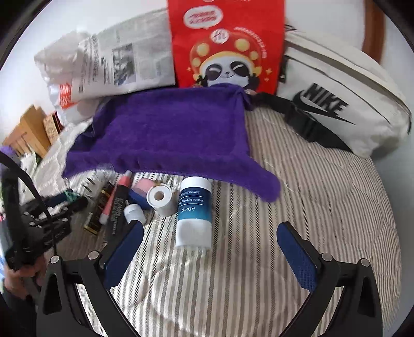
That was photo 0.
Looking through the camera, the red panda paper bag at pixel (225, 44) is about 9.2 in away.
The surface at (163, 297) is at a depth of 4.9 in.
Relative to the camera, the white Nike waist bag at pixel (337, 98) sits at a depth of 7.8 in.
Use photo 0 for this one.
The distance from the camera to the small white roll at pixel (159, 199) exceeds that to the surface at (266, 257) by 1.1 in.
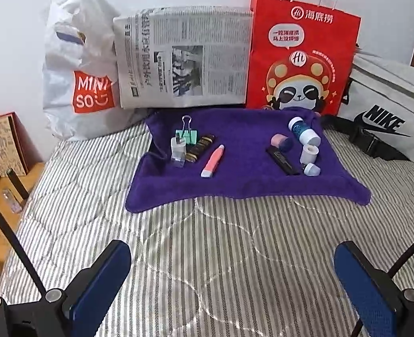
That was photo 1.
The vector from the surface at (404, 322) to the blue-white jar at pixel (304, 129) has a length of 17.5 in.
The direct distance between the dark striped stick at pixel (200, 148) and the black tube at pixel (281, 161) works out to 5.8 in.
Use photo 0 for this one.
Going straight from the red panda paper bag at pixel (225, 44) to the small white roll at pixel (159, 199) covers 12.0 in.
